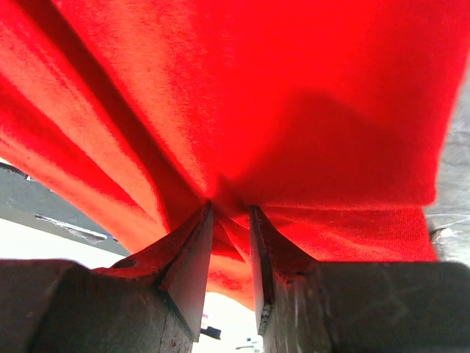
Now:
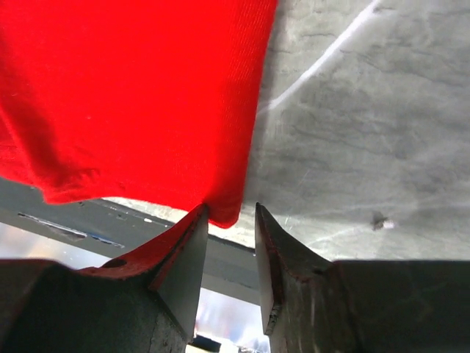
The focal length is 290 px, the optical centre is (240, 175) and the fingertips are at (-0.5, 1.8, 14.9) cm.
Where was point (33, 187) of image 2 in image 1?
[52, 190]
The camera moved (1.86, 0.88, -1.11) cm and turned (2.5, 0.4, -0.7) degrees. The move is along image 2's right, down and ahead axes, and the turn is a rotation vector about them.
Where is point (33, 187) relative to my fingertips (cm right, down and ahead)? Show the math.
Match in image 1: (52, 190)
Lens distortion: small
With the camera's turn undone = (52, 190) rotated by (-2.5, -0.4, 0.7) degrees = (48, 200)
Disparity in x = 48 - 33 = 15 px
Pixels from centre = 48 - 240 = -192 px
Depth = (focal length * move right - pixels from centre * move ahead) / disparity = (290 * 1.86 - (-192) * (-1.11)) / 15 = (539.4 - 213.12) / 15 = 326.28 / 15 = 21.8 cm
Right of the camera ≈ -15.9 cm
Down from the camera ≈ 1.0 cm
From the fingertips = (right, down, depth) - fingertips = (-15.9, 1.0, 21.8) - (-0.5, 1.8, 14.9) = (-15.4, -0.8, 6.9) cm
Between the fingers? no
